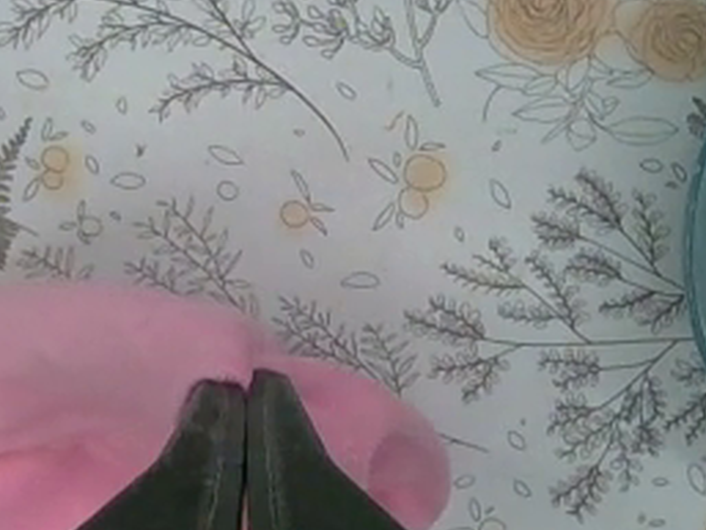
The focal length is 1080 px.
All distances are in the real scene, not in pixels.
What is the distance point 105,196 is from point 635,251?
167 mm

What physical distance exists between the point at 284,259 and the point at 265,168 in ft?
0.10

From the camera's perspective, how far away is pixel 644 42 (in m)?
0.34

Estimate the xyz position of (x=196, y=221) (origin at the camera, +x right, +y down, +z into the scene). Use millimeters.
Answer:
(-50, -14, 340)

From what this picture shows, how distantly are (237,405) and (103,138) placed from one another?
22.7 centimetres

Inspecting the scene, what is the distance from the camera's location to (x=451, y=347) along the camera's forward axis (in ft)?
1.12

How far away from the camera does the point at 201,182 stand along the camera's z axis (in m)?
0.34

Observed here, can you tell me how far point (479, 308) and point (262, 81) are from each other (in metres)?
0.10

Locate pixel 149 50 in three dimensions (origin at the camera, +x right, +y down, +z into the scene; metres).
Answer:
(-0.065, -0.068, 0.339)

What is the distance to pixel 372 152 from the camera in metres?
0.34

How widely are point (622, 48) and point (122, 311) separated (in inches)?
6.83

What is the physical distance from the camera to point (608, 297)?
342mm

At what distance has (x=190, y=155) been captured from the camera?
1.114 feet

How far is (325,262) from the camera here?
340 millimetres

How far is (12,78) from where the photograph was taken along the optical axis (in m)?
0.34

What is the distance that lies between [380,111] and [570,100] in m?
0.06

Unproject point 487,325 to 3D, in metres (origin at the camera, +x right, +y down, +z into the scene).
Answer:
(0.041, 0.019, 0.341)

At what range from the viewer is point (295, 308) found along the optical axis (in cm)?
34.0
